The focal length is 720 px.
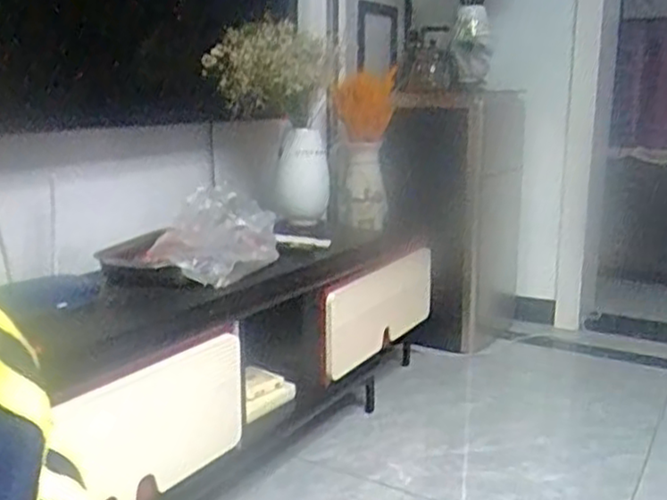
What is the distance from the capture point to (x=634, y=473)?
1.565 metres

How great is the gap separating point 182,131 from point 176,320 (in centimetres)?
42.6

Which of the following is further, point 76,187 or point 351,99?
point 351,99

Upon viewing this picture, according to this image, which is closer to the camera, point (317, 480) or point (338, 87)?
point (317, 480)

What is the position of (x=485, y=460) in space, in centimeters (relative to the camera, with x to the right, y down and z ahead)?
(34.5, 47.9, 163.0)

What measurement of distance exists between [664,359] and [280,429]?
4.261 feet

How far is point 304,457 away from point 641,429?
2.741 feet

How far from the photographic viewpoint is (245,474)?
1549 mm

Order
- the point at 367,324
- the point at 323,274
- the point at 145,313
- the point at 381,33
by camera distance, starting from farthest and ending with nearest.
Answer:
the point at 381,33 → the point at 367,324 → the point at 323,274 → the point at 145,313

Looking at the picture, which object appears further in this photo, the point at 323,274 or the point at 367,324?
the point at 367,324

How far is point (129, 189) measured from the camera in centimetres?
148.0

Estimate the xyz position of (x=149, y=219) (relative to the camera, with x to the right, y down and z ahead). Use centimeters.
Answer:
(-37.8, -6.3, 147.2)

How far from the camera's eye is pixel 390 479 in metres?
1.546

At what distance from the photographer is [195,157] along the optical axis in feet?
4.933

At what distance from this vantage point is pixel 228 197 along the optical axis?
1591 mm

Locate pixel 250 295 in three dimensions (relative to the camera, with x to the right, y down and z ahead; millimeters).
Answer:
(-150, 81, 1291)

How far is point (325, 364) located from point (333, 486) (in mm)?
259

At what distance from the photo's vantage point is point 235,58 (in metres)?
1.515

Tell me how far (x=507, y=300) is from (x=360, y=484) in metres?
1.481

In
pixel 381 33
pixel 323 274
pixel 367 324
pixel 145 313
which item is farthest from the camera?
pixel 381 33

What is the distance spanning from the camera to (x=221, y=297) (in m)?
1.278

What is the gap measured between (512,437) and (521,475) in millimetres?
160

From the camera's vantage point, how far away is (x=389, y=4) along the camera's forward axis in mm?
2058
